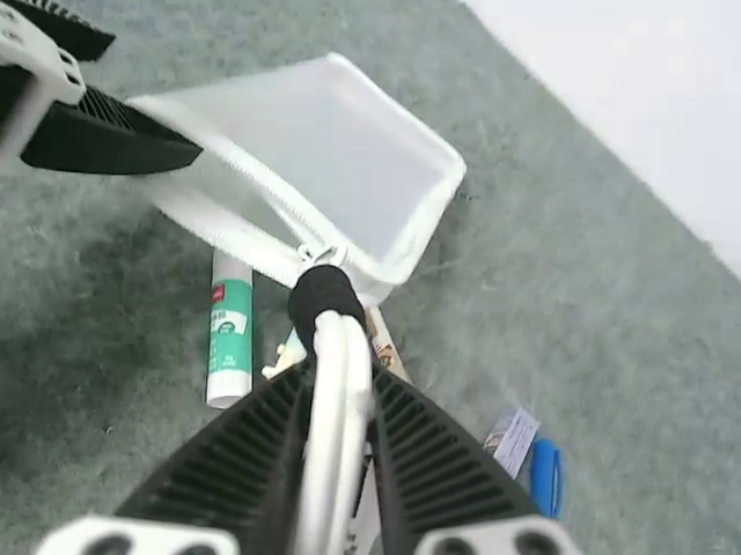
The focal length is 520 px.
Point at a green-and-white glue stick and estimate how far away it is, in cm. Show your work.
Position in the image: (229, 330)
Edges: (210, 329), (252, 331)
Apparent size = sqrt((252 - 210)^2 + (331 - 329)^2) = 42 px
Physical size: about 2.0 cm
Distance = focal length * physical size / apparent size = 520 * 2.0 / 42 = 24.8 cm
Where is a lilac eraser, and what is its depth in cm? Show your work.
Position in the image: (511, 434)
Edges: (493, 426), (528, 449)
Apparent size = sqrt((528 - 493)^2 + (449 - 426)^2) = 42 px
Physical size: about 2.2 cm
Distance = focal length * physical size / apparent size = 520 * 2.2 / 42 = 27.2 cm
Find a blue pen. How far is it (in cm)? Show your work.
Position in the image: (543, 473)
Edges: (529, 478), (563, 478)
Apparent size = 563 - 529 = 34 px
Physical size: about 1.8 cm
Distance = focal length * physical size / apparent size = 520 * 1.8 / 34 = 27.5 cm
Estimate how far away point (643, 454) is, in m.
0.319
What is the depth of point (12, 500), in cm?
20.7
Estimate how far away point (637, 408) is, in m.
0.338
